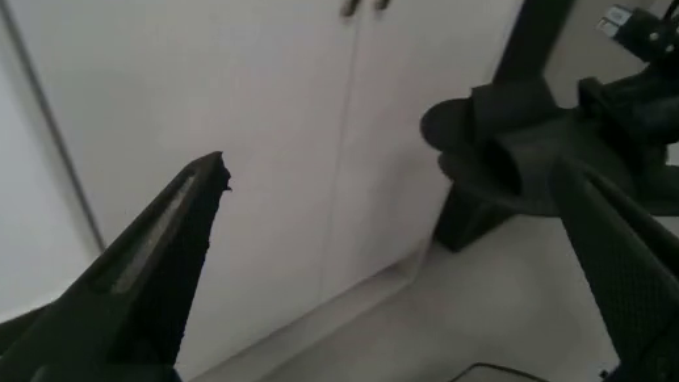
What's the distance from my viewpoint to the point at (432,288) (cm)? 73.4 cm
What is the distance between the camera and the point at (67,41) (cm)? 17.3 cm
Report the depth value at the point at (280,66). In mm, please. 253 mm
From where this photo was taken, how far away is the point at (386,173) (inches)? 16.1 in
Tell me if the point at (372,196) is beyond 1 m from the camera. no
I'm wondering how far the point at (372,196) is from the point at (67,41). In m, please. 0.290 m
